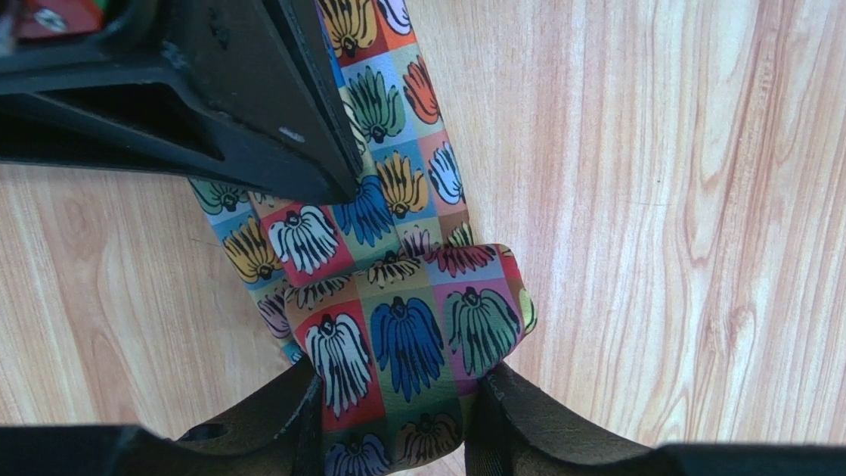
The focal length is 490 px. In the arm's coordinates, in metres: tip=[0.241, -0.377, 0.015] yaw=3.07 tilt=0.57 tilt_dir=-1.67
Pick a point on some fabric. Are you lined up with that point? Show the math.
Fabric: pixel (402, 303)
Going straight down, the gripper lands at: (405, 339)
Error right in the image ≈ -0.001 m
Error up in the image ≈ 0.023 m
Image right, in the arm's axes = (cos(yaw), sin(yaw)) = (cos(3.07), sin(3.07)) = (-0.997, 0.072)
Image up, in the arm's axes = (-sin(yaw), cos(yaw)) = (-0.072, -0.997)
Move = error right × image right + error up × image up = -0.001 × (-0.997, 0.072) + 0.023 × (-0.072, -0.997) = (-0.001, -0.023) m
Goal = tip + move = (0.241, -0.377) + (-0.001, -0.023) = (0.240, -0.400) m
Distance to move = √((-0.001)² + (-0.023)²) = 0.023 m
Lined up (within 0.02 m)? 0.023 ≥ 0.02, so no
